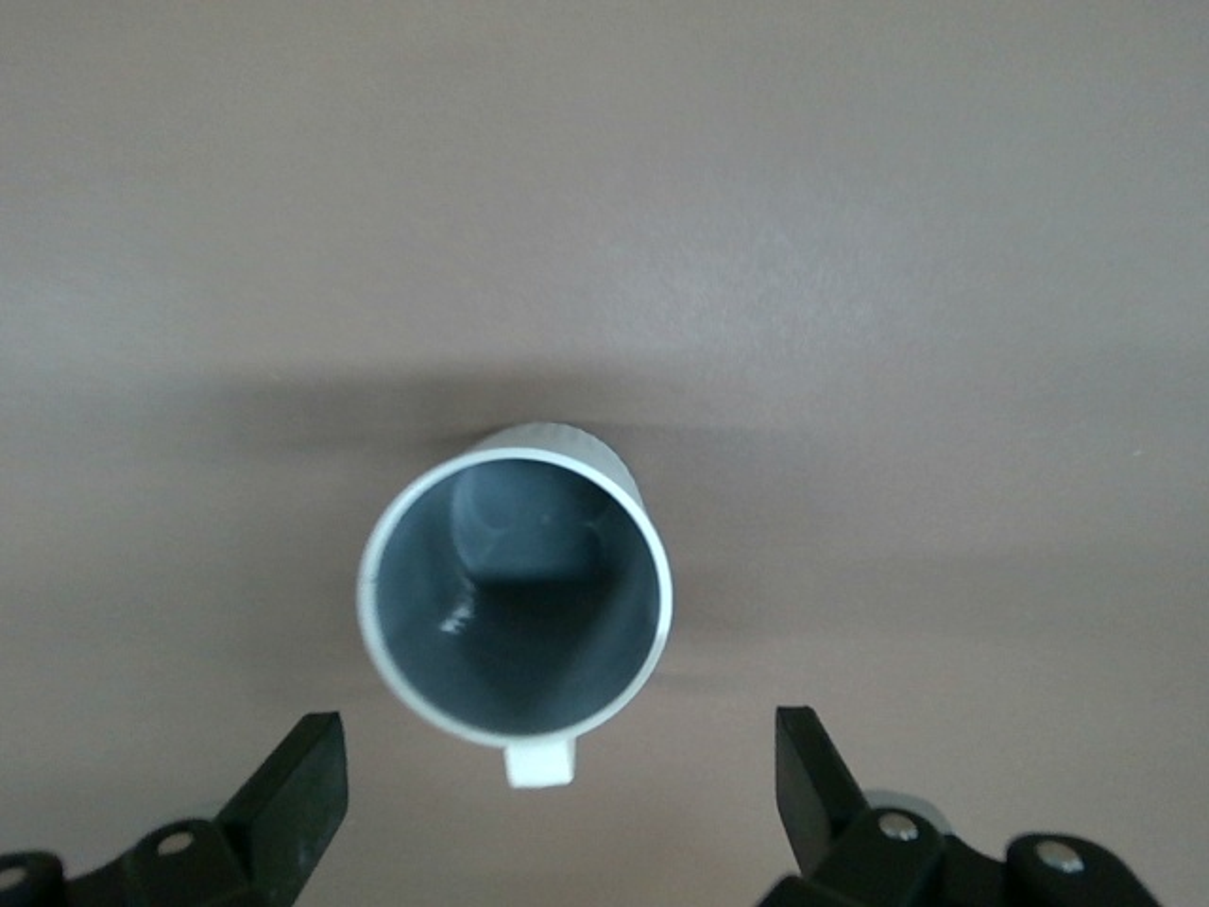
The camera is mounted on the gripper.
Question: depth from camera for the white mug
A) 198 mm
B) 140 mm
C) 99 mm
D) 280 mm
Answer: D)

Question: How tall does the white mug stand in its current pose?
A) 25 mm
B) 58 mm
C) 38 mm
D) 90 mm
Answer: D)

